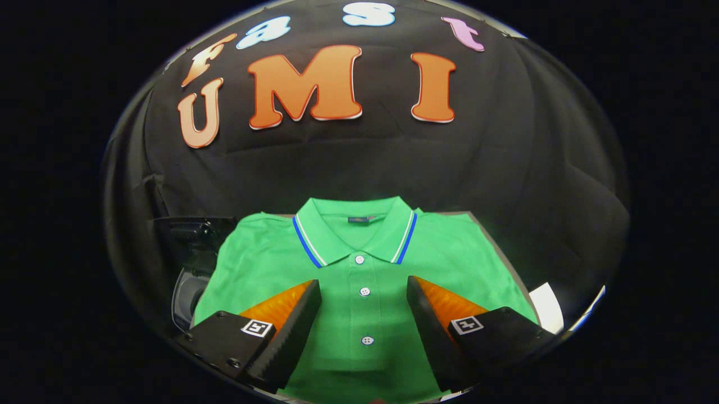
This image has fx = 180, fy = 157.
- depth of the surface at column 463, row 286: 6in
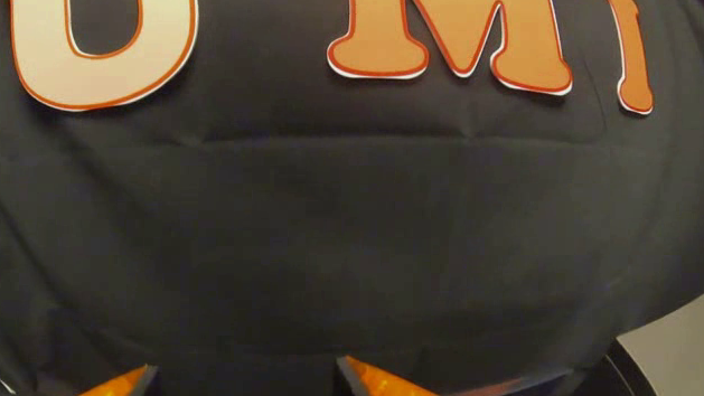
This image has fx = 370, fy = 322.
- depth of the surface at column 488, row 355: 23in
